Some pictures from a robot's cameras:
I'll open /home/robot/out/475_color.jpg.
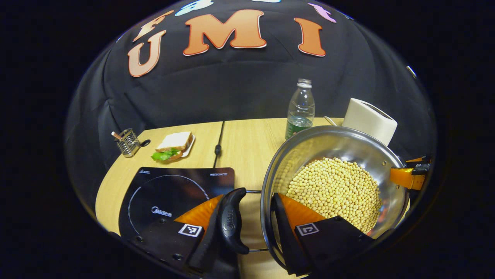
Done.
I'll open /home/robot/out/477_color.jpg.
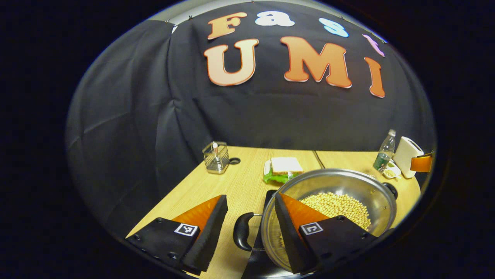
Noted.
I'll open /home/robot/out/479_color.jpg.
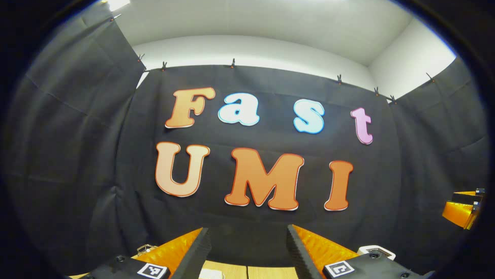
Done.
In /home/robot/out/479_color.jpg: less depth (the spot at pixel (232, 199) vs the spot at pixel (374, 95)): the spot at pixel (232, 199)
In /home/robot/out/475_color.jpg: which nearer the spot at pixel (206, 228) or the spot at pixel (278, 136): the spot at pixel (206, 228)
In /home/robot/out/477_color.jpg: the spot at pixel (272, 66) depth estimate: 500 mm
